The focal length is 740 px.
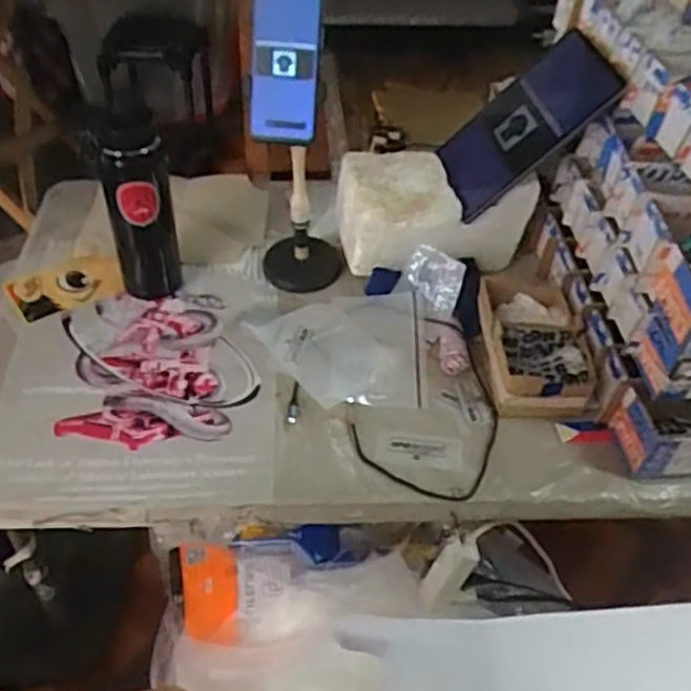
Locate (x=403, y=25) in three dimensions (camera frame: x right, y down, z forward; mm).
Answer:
(123, -676, 1556)

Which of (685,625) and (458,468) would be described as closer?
(685,625)

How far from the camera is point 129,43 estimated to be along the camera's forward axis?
243.0 centimetres

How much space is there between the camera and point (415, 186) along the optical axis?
1000mm

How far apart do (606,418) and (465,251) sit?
12.27 inches

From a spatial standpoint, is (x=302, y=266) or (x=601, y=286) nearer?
(x=601, y=286)

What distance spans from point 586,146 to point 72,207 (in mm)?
705

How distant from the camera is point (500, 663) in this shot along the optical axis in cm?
53.1

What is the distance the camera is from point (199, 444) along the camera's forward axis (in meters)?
0.834

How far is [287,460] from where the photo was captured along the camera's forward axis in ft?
2.634

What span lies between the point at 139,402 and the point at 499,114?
1.974 feet

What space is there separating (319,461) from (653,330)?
0.385m

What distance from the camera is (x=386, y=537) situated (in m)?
1.013

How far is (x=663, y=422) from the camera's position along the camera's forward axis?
872 mm

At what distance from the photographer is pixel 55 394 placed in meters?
0.877

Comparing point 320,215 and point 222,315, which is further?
point 320,215

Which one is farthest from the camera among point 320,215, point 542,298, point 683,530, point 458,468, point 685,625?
point 683,530

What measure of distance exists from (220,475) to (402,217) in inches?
16.40

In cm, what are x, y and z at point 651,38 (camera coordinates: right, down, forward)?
(36.5, -36.6, 87.7)

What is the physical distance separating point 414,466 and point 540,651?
1.013 feet

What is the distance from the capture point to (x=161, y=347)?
0.947 m

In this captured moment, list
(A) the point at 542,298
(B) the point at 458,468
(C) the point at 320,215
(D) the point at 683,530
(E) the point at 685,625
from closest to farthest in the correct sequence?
1. (E) the point at 685,625
2. (B) the point at 458,468
3. (A) the point at 542,298
4. (C) the point at 320,215
5. (D) the point at 683,530

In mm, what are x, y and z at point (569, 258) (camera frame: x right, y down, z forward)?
(308, -119, 1010)
